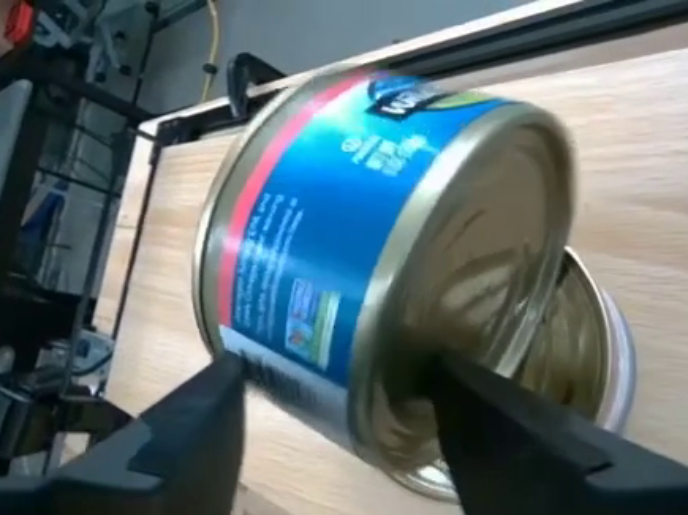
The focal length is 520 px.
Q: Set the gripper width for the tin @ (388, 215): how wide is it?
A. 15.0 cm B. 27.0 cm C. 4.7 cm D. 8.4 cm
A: D
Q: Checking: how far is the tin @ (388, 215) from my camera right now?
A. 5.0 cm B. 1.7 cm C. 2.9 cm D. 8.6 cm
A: D
